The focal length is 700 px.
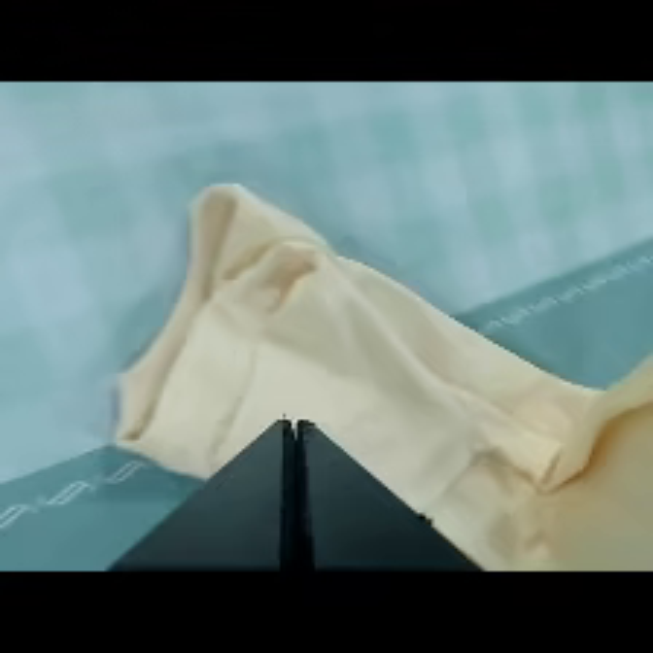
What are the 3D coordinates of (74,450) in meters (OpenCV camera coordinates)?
(-0.132, 0.065, 0.401)

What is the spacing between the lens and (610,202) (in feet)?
2.076

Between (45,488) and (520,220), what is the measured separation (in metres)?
0.414

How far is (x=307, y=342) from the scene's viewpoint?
18.59 inches

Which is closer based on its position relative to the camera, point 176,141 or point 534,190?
point 176,141

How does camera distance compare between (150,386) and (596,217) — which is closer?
(150,386)

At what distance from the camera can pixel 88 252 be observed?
0.406 metres

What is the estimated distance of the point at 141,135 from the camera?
16.58 inches

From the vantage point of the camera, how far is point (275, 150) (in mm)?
466

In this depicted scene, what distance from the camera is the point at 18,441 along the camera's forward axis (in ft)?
1.269

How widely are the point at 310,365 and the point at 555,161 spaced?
298 mm

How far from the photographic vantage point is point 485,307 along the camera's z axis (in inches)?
21.82

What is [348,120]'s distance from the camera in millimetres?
495

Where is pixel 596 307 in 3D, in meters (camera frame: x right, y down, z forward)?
(0.258, -0.027, 0.618)

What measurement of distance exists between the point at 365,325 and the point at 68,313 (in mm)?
197

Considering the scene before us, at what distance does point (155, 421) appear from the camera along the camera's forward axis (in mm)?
423

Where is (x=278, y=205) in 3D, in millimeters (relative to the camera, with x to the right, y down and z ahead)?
(-17, -88, 467)

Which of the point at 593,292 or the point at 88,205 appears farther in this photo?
the point at 593,292

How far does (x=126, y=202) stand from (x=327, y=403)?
18.6 centimetres

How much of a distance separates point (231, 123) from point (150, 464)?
221 millimetres
